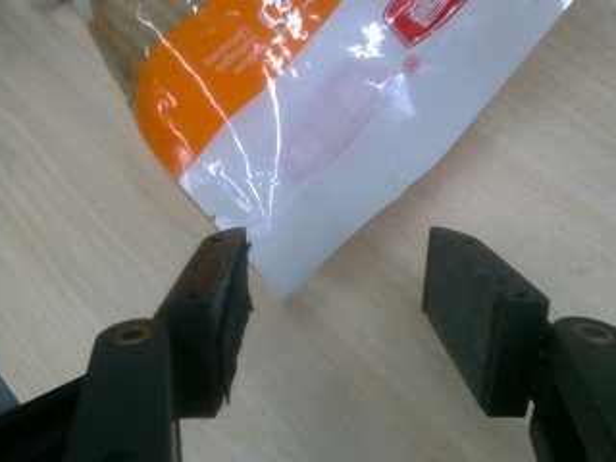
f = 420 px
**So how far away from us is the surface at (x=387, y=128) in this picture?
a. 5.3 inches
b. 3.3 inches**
a

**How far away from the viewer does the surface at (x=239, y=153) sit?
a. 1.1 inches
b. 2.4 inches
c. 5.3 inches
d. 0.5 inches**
c

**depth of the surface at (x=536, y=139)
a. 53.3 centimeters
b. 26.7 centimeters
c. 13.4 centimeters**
c

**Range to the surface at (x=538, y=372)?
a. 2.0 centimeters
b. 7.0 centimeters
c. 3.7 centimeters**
b

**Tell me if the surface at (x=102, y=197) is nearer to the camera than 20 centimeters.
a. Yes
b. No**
a

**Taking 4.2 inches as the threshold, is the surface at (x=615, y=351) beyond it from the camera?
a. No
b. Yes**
a

